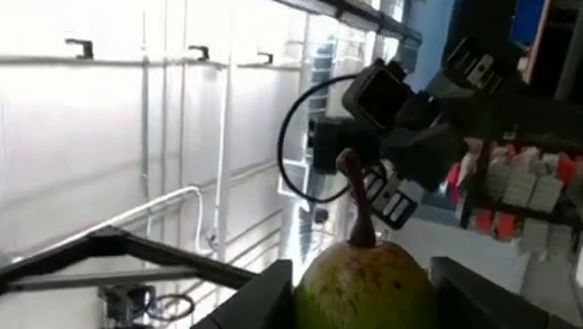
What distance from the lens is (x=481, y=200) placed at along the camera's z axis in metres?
2.54

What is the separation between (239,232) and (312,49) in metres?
1.74

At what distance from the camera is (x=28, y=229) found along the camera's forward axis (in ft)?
7.46

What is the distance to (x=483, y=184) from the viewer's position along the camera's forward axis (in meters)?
2.58

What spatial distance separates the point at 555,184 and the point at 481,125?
239.0 centimetres

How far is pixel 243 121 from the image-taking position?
3765mm

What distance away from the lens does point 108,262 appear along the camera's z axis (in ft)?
3.03

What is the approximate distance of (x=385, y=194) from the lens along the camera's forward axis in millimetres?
395

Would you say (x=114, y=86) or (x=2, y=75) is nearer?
(x=2, y=75)

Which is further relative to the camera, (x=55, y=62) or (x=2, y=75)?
(x=55, y=62)

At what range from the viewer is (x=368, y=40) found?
445.5cm

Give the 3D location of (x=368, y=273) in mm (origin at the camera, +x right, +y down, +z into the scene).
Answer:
(15, 22, 88)

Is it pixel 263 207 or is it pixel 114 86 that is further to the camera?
pixel 263 207

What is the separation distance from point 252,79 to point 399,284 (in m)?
3.72

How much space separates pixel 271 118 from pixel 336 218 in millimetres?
1438

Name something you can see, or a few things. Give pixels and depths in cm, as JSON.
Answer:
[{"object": "pear", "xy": [364, 315], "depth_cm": 8.2}]

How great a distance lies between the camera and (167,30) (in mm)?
2840

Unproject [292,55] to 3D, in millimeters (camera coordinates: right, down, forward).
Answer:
(20, -977, 4194)
